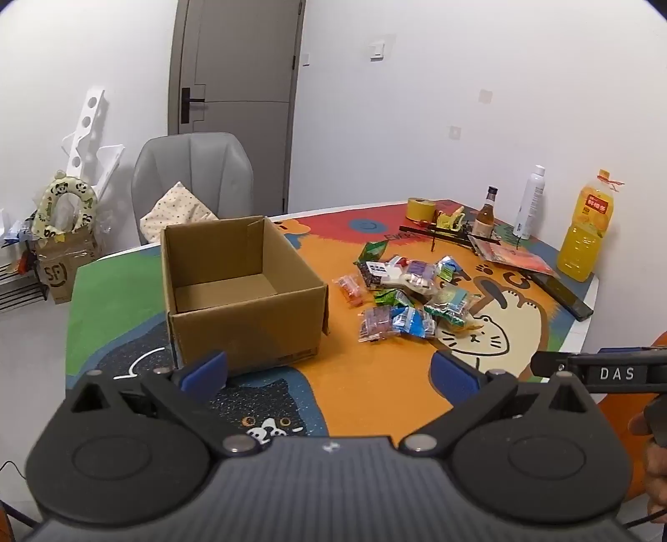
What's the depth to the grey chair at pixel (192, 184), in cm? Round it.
107 centimetres

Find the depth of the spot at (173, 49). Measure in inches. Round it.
51 inches

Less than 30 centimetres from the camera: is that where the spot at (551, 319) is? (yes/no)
no

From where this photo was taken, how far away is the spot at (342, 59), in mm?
1435 millimetres

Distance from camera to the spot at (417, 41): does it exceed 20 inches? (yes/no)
yes

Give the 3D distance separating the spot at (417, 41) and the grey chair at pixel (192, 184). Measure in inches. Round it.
45 inches

